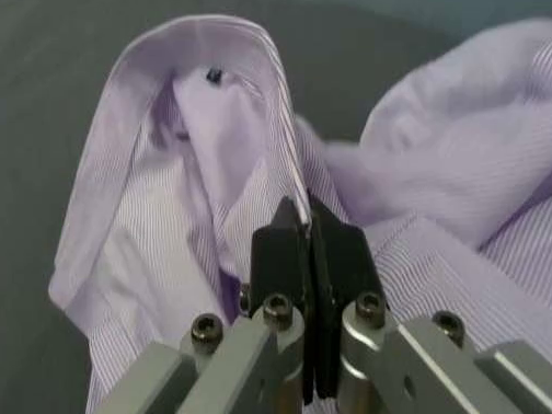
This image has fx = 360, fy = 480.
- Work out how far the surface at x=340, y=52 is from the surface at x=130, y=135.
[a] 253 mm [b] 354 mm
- [a] 253 mm
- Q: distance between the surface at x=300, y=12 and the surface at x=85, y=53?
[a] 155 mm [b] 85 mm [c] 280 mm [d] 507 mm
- [c] 280 mm
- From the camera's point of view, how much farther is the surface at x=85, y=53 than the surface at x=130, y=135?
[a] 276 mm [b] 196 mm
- [b] 196 mm
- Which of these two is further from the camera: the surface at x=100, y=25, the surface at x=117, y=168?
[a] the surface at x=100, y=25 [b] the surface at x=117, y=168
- [a] the surface at x=100, y=25
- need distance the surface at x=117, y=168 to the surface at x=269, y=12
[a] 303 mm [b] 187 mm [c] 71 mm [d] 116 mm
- [a] 303 mm
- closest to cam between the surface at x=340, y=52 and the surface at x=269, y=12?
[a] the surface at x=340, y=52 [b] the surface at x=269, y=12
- [a] the surface at x=340, y=52
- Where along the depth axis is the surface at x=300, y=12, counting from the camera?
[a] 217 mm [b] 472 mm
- [b] 472 mm
